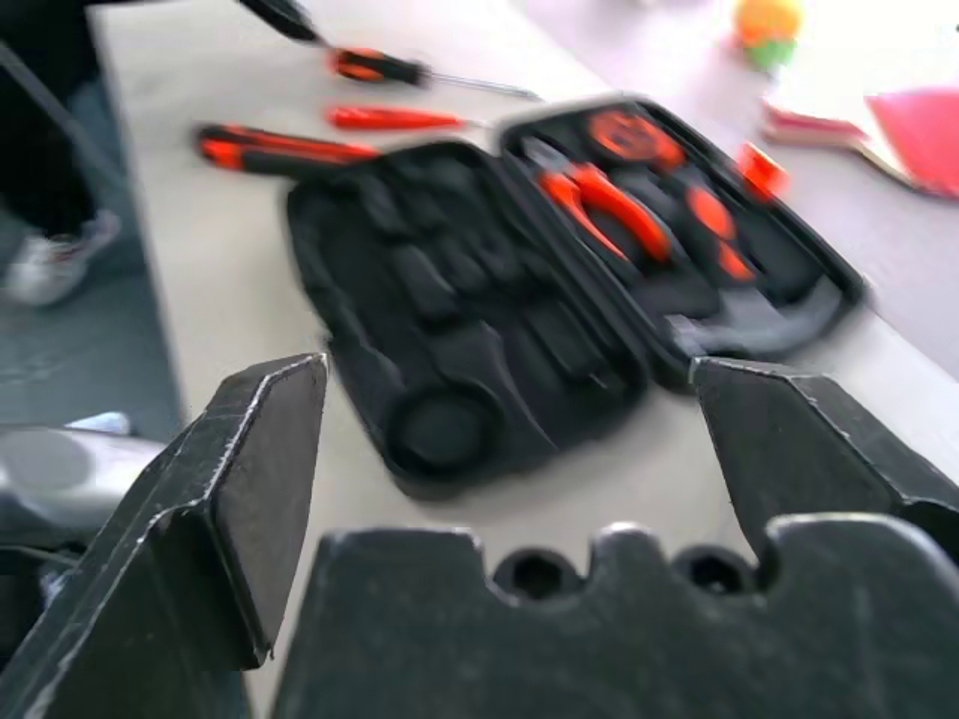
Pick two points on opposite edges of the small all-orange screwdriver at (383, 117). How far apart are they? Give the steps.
Real size ≈ 10.3 cm
Endpoints: (327, 117), (462, 117)
Size in the image = 462 - 327 = 135 px
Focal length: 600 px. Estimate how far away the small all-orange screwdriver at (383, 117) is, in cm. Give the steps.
Distance from the camera = focal length * real size / size in the image = 600 * 10.3 / 135 = 45.8 cm
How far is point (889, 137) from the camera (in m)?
0.43
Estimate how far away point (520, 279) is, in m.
0.34
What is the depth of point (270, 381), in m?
0.08
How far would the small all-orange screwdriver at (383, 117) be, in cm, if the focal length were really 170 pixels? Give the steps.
Distance from the camera = focal length * real size / size in the image = 170 * 10.3 / 135 = 13.0 cm
